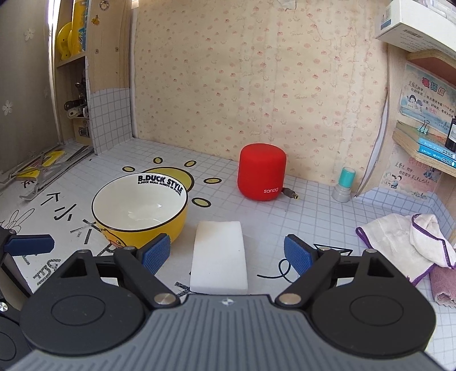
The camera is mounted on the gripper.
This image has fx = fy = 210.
Find the true width of the red cylindrical speaker at pixel (262, 161). In cm, please. No need to be exact.

7

Can you tell me whether the yellow bowl at pixel (135, 207) or the red cylindrical speaker at pixel (262, 161) is closer to the camera?

yellow bowl

Where along the depth axis is the white sponge block at pixel (219, 269), counting from the camera (cm)? No need to be exact.

21

